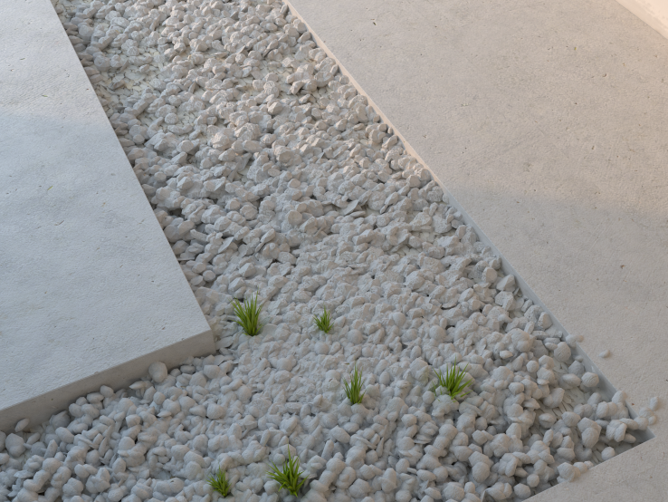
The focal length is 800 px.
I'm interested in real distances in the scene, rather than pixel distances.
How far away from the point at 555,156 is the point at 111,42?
167cm

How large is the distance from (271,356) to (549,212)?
927 mm

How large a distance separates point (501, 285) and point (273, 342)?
65cm

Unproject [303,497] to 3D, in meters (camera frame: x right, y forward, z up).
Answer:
(-0.07, 1.77, -0.55)

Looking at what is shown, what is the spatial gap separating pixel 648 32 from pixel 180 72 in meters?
1.67

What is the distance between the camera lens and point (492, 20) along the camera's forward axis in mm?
3013

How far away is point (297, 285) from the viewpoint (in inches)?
86.8

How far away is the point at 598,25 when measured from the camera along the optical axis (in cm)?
298

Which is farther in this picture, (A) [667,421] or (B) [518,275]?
(B) [518,275]

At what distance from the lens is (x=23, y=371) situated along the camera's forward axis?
192cm

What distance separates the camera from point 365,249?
2.30 meters

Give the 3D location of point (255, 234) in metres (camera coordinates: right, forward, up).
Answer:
(-0.22, 2.29, 0.05)

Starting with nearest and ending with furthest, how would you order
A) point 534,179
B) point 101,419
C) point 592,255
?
point 101,419
point 592,255
point 534,179

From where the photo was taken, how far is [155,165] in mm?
2494

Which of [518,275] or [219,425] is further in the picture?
[518,275]

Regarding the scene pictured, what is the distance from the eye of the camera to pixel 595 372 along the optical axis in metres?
2.01

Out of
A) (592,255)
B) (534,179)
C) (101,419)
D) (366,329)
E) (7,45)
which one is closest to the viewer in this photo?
(101,419)

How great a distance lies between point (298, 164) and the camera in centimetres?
254

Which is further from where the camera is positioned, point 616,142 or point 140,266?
point 616,142

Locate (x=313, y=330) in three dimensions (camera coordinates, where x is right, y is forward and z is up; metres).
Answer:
(-0.05, 2.09, -0.21)

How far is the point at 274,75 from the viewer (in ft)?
9.39

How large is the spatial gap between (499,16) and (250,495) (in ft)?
6.71

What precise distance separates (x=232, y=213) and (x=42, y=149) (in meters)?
0.66
